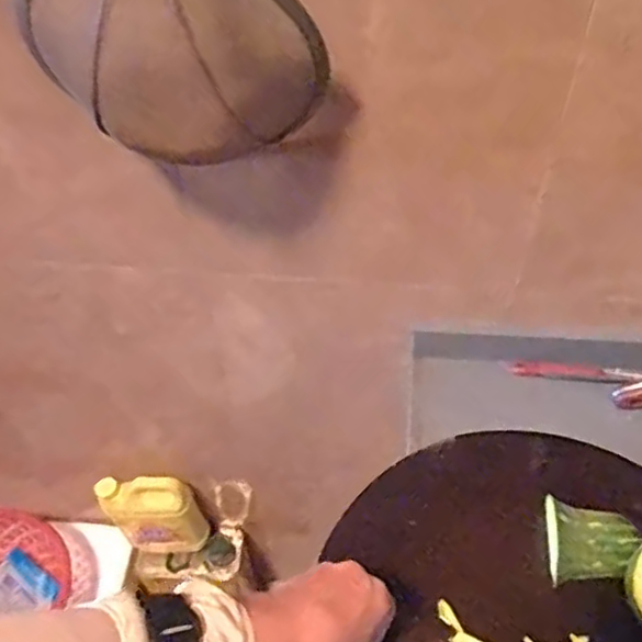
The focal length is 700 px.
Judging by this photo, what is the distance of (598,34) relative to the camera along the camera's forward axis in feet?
1.526

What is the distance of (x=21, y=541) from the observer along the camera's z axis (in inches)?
47.92

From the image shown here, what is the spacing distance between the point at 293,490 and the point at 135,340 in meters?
0.491

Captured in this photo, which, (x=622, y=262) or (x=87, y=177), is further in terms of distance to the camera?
(x=87, y=177)

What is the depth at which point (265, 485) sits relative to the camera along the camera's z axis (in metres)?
1.209

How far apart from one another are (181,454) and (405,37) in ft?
2.865

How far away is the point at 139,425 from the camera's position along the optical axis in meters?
1.162

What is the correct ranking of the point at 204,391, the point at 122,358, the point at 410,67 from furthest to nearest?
the point at 204,391 → the point at 122,358 → the point at 410,67

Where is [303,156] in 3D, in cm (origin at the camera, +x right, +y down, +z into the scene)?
(-1.4, -13.7, 60.2)

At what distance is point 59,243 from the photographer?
770 millimetres

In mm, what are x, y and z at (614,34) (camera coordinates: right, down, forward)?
(195, -190, 462)

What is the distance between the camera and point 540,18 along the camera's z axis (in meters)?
0.470

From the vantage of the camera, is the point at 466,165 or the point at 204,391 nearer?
the point at 466,165

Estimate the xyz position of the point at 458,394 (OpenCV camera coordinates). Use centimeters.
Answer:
(14.7, 7.9, 74.0)

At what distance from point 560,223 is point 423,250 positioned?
0.134 m

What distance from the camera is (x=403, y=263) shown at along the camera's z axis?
0.689 m

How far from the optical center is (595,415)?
70.9cm

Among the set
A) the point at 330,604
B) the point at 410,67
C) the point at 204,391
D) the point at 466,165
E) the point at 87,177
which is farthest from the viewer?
the point at 204,391

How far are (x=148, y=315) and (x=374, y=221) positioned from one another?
11.11 inches

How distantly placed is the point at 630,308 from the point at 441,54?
0.319 metres

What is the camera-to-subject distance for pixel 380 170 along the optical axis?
606 millimetres

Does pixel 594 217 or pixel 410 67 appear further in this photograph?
pixel 594 217

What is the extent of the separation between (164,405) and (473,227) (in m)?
0.674
